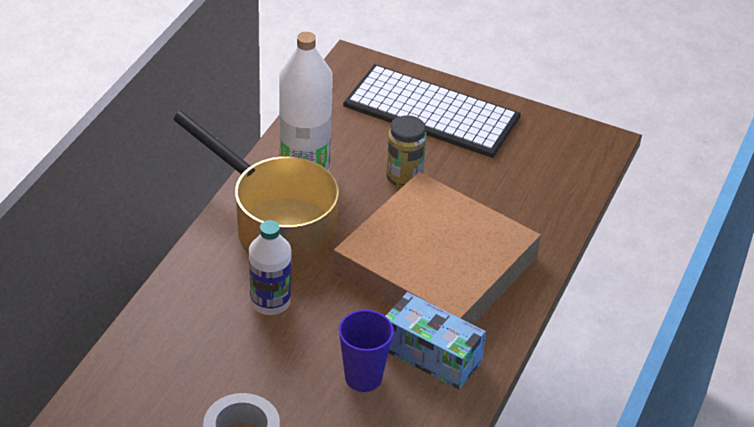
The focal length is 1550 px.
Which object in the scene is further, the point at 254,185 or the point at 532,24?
the point at 532,24

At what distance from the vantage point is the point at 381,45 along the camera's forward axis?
157.93 inches

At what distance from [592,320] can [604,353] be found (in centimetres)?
9.5

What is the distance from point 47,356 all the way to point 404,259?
2.199 ft

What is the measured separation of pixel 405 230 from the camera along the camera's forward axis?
2550 mm

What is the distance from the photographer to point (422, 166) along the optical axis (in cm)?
269.0

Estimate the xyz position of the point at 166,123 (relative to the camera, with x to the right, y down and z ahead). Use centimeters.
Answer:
(-38.6, -16.6, 283.8)

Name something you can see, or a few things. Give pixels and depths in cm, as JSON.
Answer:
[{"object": "cup", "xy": [364, 348], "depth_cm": 238.5}, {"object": "box", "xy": [435, 341], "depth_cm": 235.2}]

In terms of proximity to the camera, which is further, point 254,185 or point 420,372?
point 254,185

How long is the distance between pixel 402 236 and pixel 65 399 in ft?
1.98

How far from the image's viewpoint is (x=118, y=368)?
2.38m

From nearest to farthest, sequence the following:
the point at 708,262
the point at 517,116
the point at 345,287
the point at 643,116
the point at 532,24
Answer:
the point at 708,262
the point at 345,287
the point at 517,116
the point at 643,116
the point at 532,24

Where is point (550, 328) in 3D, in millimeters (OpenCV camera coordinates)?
(373, 247, 3318)

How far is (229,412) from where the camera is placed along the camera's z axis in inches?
90.12

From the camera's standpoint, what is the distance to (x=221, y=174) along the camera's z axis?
3.16m

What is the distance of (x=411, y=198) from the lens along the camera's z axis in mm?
2606

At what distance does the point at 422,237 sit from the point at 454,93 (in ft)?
1.41

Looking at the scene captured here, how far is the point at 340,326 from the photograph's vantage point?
231.5 centimetres
